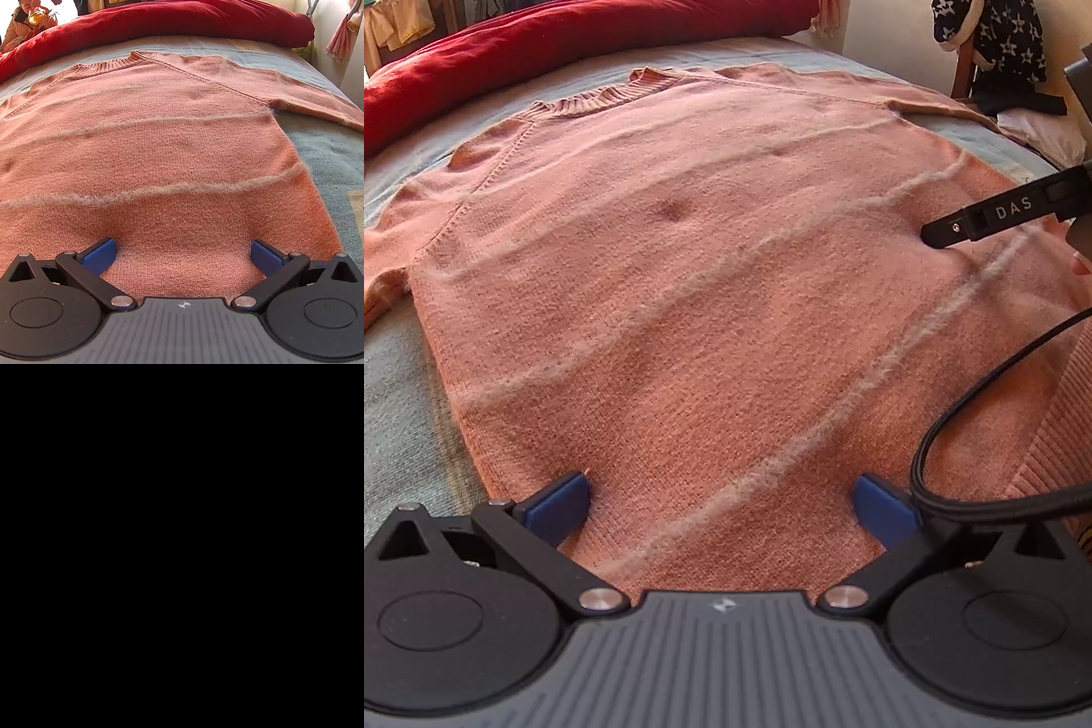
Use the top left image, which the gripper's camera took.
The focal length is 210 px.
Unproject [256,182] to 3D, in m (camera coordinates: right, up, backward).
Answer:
(0.061, 0.000, -0.166)

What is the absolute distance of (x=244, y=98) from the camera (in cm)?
24.6

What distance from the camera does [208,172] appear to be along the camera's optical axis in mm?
170

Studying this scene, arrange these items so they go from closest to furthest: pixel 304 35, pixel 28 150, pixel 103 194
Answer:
pixel 103 194 → pixel 28 150 → pixel 304 35

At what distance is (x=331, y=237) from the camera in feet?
0.420

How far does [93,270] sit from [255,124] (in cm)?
20.5

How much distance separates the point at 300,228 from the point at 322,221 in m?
0.021

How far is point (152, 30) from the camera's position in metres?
0.479

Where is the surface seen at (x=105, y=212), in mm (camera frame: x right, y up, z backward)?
(-57, -22, -146)

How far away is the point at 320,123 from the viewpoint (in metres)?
0.239

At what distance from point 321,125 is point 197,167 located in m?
0.205

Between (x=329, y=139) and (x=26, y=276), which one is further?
(x=329, y=139)

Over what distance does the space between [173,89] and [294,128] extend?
16.1 cm

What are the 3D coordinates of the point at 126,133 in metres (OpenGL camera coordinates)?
(-0.053, 0.048, -0.196)

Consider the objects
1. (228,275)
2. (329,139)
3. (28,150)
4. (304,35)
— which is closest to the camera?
(228,275)

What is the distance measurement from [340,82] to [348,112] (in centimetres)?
153.6

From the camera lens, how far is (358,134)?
0.237 m

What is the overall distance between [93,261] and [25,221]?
0.098m

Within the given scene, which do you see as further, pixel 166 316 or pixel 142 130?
pixel 142 130

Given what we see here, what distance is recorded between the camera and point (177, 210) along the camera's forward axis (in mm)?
149

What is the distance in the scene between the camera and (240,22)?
0.475 meters

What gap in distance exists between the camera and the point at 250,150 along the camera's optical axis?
0.188 meters

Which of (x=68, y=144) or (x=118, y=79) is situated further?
(x=118, y=79)
